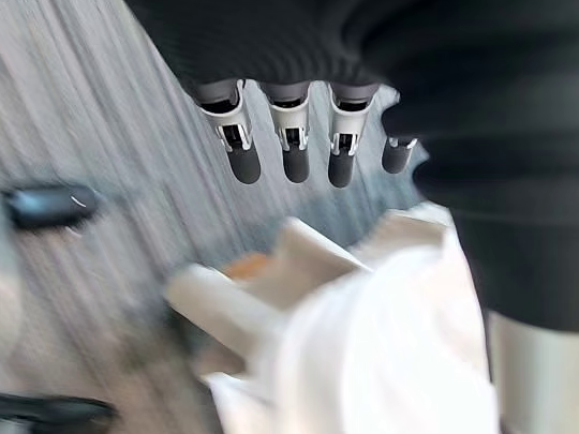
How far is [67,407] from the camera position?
0.500 m

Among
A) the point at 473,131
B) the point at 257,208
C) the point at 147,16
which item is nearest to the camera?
the point at 473,131

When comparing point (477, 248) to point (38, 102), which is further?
point (38, 102)

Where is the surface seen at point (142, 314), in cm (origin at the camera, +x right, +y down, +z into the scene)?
(-24.3, 16.2, 55.6)

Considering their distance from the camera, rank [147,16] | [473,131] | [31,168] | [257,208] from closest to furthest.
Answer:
1. [473,131]
2. [147,16]
3. [31,168]
4. [257,208]

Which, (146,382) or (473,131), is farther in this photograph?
(146,382)

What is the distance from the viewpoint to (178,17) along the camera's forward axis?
70 mm

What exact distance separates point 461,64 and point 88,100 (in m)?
0.598

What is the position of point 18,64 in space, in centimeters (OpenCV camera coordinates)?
(-38.0, -21.4, 48.0)

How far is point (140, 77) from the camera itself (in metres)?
0.553

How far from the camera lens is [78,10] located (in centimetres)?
51.5

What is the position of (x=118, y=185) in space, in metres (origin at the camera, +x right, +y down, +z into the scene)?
(-0.272, -0.050, 0.539)

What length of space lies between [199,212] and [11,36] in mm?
356

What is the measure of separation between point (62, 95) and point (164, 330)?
40.0cm

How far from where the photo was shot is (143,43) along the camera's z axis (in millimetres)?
556

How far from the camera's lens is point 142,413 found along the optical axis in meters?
0.556

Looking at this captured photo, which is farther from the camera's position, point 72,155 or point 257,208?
point 257,208

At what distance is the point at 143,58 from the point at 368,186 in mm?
534

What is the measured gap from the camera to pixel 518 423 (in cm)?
6.4

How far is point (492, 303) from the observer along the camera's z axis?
0.062 m

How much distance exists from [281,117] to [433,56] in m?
0.106

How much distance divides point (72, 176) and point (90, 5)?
10.47 inches

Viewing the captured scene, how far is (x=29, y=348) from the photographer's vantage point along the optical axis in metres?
0.484
